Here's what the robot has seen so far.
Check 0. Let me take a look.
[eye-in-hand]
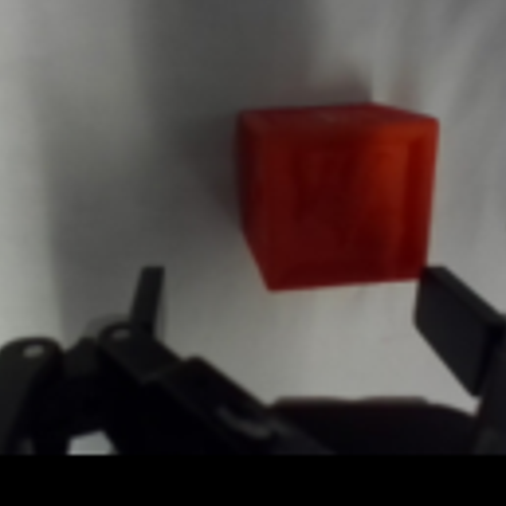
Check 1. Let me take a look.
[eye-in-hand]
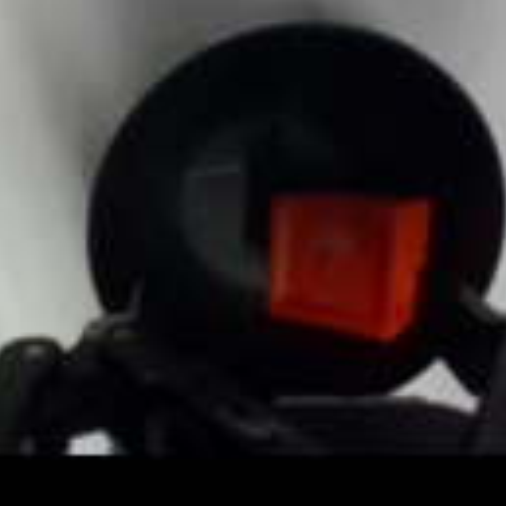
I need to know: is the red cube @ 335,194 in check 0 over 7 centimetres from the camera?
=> Yes.
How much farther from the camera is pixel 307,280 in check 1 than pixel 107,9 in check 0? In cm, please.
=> 4.3 centimetres.
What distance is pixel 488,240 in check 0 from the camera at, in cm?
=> Roughly 22.4 centimetres.
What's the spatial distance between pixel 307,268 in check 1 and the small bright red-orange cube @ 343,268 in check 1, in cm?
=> Roughly 1.5 centimetres.
